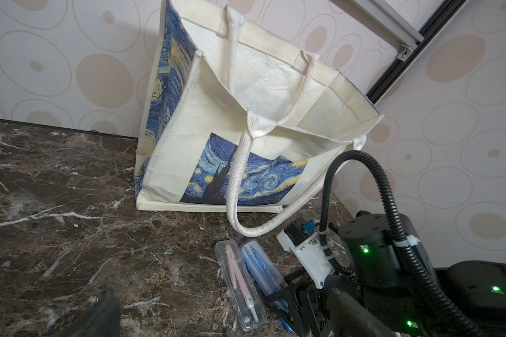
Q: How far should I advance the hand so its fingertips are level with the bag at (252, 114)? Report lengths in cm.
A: That'd be 15.3cm.
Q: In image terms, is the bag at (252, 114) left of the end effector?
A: No
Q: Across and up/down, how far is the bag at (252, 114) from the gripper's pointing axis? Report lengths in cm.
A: It's 2.8cm to the right and 5.4cm up in the gripper's frame.
